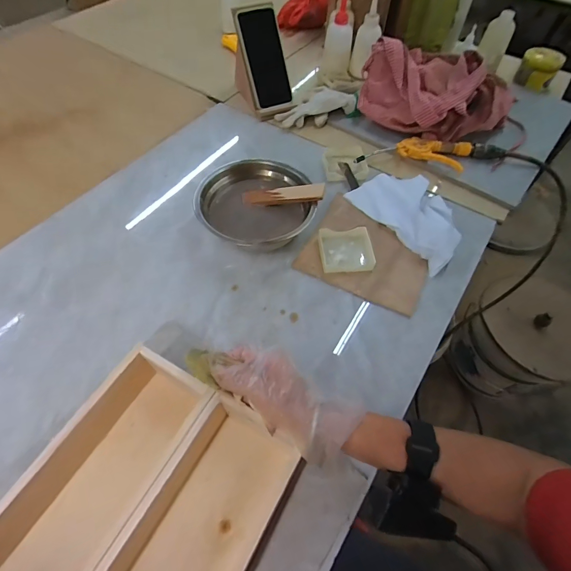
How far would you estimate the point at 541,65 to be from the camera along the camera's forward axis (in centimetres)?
75.3

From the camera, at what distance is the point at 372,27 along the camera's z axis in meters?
0.754

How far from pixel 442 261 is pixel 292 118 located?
16.23 inches

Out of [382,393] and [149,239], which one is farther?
[149,239]

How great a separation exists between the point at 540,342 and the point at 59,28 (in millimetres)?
1536

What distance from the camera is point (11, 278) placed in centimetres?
49.8

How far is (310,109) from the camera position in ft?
2.345

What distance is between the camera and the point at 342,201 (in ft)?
1.961

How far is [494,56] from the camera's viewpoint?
2.660ft

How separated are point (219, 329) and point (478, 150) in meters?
0.560

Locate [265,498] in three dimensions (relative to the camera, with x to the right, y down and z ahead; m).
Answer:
(-0.020, 0.209, 0.346)

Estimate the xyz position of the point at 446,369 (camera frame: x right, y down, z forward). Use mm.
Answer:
(539, 280, 1181)

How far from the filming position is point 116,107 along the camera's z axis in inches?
28.43

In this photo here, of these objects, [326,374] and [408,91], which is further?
[408,91]

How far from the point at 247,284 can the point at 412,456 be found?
29.7 centimetres

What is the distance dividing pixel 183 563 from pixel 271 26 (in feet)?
2.776

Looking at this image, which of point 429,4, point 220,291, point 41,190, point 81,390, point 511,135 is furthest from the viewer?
point 429,4

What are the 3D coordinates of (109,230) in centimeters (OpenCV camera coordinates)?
(-28.0, -8.8, 56.3)

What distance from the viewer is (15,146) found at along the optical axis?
0.647 m

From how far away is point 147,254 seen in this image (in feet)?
1.759

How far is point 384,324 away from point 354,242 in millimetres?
137

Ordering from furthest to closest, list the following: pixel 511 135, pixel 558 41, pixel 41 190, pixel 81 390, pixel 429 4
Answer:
pixel 558 41, pixel 429 4, pixel 511 135, pixel 41 190, pixel 81 390

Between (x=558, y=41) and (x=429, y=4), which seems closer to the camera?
(x=429, y=4)
